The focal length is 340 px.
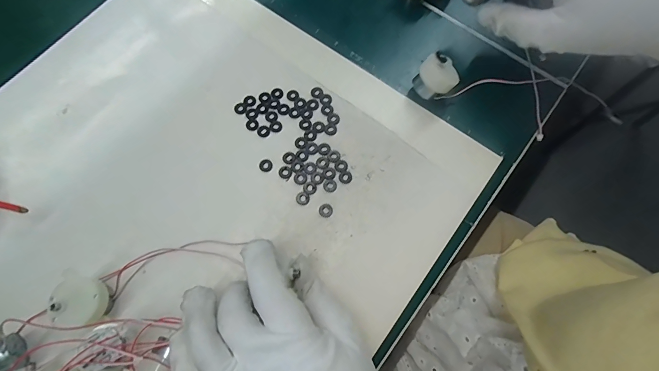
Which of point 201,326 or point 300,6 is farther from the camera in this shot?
point 300,6

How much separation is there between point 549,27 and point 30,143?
40.9cm

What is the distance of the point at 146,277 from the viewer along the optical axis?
0.819 feet

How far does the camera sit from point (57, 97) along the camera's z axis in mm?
295

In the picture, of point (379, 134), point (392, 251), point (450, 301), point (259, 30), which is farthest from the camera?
point (450, 301)

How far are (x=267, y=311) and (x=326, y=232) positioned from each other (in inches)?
3.12

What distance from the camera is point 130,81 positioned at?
0.982 ft

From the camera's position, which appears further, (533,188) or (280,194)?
(533,188)

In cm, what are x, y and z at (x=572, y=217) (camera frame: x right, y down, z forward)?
(78.9, 10.3, 109.6)

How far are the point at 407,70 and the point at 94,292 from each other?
0.965 feet

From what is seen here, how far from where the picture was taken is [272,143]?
28.1 centimetres

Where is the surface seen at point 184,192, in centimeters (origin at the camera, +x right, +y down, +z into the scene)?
(-11.5, 0.6, 27.0)

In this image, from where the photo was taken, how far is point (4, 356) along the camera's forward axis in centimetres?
21.3

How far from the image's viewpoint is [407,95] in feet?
0.969

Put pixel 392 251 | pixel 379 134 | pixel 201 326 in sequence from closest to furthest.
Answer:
1. pixel 201 326
2. pixel 392 251
3. pixel 379 134

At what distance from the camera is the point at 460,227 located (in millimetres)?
261

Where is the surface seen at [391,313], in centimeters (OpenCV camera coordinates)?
(4.4, 9.1, 24.2)

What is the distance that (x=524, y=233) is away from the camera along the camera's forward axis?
0.407 metres

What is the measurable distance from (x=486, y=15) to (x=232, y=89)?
21.4cm

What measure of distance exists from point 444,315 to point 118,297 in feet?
0.897

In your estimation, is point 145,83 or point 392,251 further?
point 145,83

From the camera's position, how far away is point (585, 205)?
1.084m

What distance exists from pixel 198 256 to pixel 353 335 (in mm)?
126
